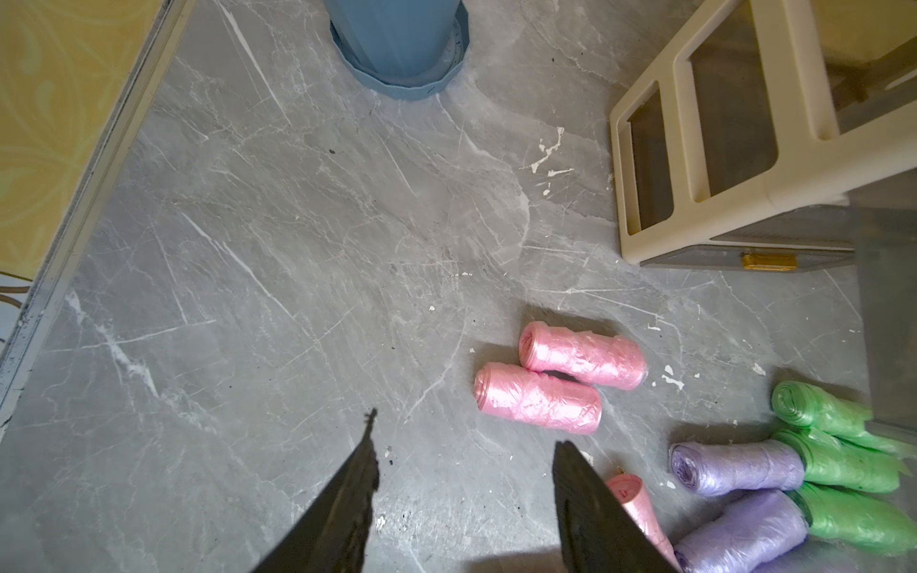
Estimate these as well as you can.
> To tow the green roll @ x=842, y=506 toward the nearer side edge of the picture, do you pull it left?
A: yes
B: no
B
> If the pink roll @ x=520, y=395 tows the green roll @ x=842, y=506 behind it, which way is the pair heading in the image, left or right?
A: left
B: right
A
